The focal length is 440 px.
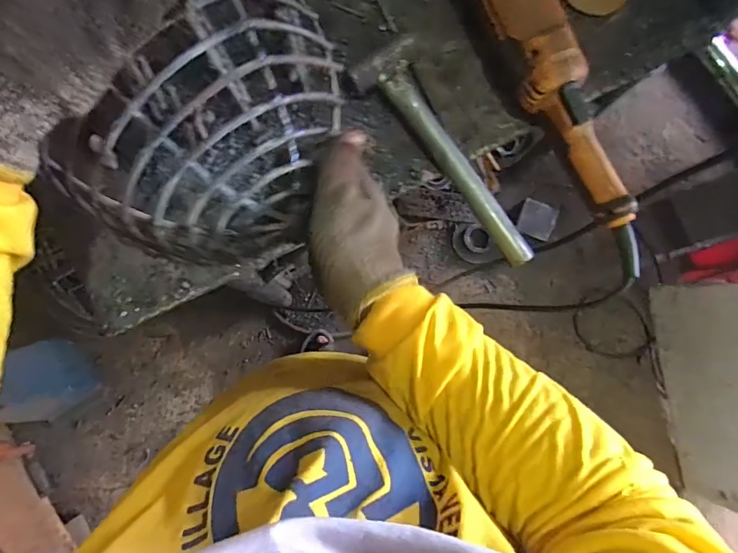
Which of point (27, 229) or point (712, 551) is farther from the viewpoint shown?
point (27, 229)

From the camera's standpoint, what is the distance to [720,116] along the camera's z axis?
1.28m

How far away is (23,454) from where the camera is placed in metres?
1.13

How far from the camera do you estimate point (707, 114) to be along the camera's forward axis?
4.284ft

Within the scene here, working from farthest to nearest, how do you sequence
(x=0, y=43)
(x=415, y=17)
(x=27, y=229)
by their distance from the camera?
(x=415, y=17) > (x=27, y=229) > (x=0, y=43)

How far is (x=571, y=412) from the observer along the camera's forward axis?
0.949 ft

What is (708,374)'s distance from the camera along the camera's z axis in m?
1.16

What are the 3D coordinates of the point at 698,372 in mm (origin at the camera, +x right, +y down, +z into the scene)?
(877, 256, 1183)

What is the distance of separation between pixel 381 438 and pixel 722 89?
1.53m

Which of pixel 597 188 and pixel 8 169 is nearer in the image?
pixel 8 169

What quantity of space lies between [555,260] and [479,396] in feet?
3.79

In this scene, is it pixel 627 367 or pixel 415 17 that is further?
pixel 627 367

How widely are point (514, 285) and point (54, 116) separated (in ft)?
4.14

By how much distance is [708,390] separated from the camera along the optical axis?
1.17m

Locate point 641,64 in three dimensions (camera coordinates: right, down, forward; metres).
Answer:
(0.269, -0.210, 0.440)

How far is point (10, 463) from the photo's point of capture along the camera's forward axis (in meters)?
1.06

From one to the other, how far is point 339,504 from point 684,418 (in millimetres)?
1385

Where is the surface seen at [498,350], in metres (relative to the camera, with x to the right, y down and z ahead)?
(0.092, 0.052, 0.315)

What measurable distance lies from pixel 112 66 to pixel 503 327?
124.1cm

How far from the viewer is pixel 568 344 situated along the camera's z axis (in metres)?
1.31

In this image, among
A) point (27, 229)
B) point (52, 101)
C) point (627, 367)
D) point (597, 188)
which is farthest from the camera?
point (627, 367)

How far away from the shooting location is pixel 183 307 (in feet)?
4.54

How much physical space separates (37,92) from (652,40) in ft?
1.69
